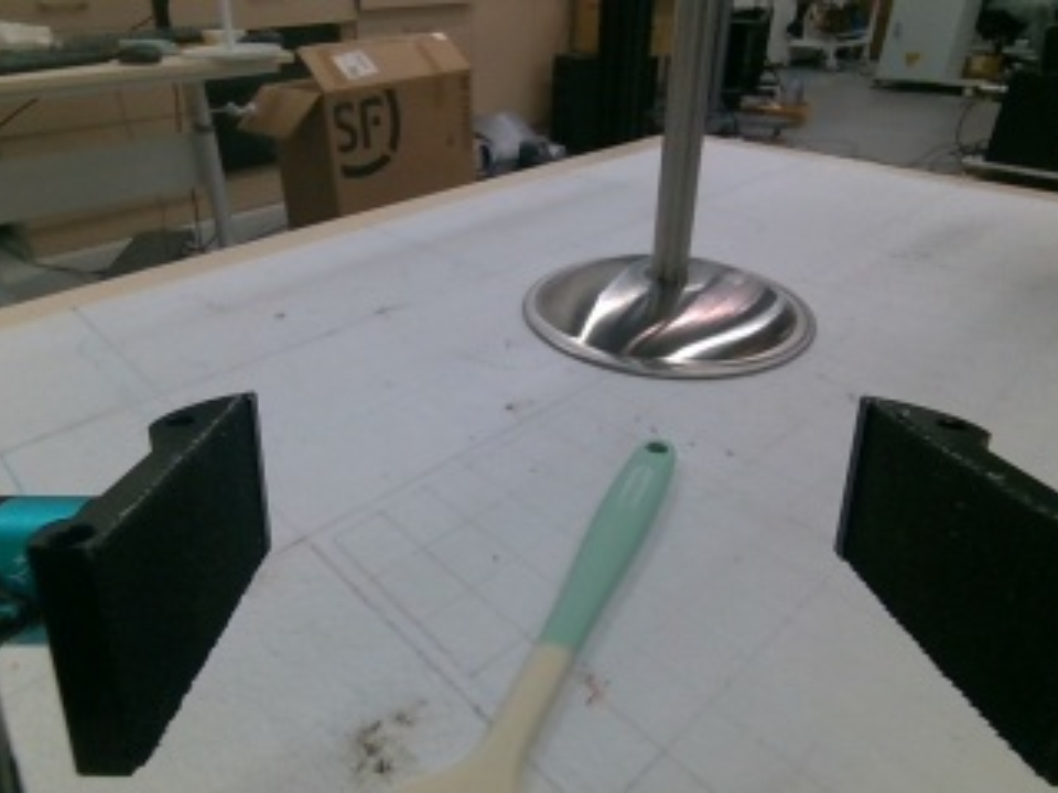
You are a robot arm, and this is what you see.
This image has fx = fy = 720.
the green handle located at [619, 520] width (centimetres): 1.7
